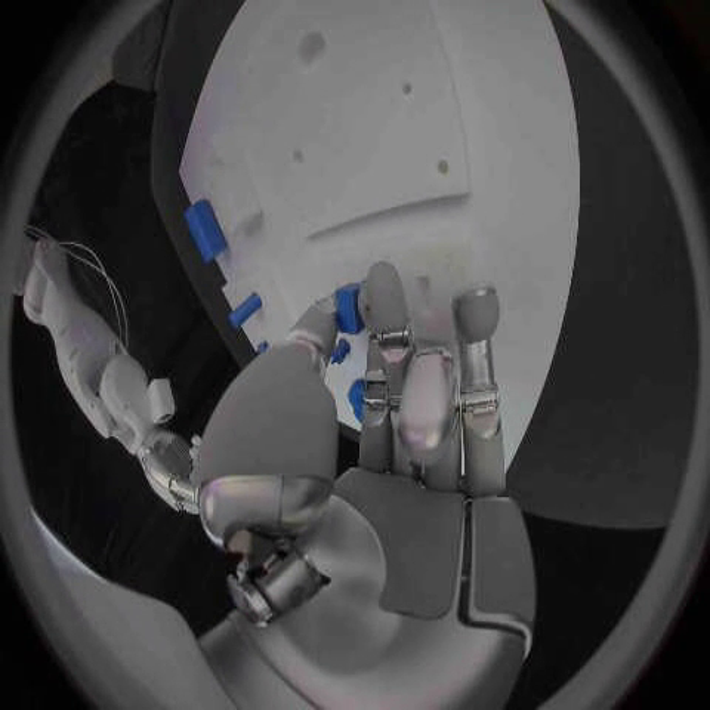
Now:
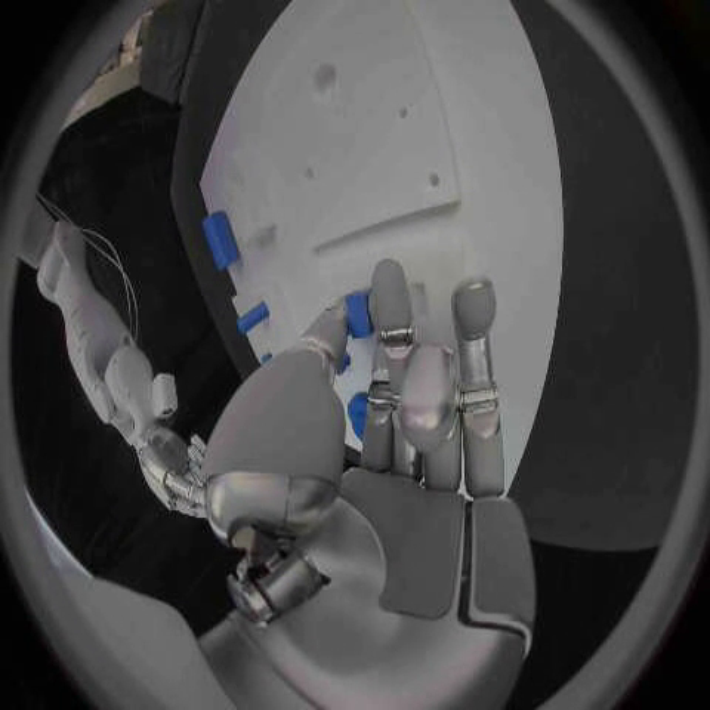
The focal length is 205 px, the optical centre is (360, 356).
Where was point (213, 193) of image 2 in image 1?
[195, 180]
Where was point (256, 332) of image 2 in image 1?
[250, 323]
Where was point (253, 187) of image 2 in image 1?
[237, 173]
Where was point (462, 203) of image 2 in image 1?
[472, 195]
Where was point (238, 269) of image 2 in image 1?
[227, 259]
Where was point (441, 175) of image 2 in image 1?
[451, 163]
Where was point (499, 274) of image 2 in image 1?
[507, 269]
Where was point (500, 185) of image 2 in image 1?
[514, 177]
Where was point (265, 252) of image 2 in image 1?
[254, 240]
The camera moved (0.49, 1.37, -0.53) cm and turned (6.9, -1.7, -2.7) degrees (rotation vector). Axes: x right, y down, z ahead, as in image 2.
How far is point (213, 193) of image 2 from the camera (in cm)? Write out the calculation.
Match in image 1: (195, 180)
Lens distortion: too large to triangulate
Depth by eye: about 21.0 cm
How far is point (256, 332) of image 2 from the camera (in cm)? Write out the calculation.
Match in image 1: (250, 323)
Lens distortion: too large to triangulate
Depth by eye: about 28.6 cm
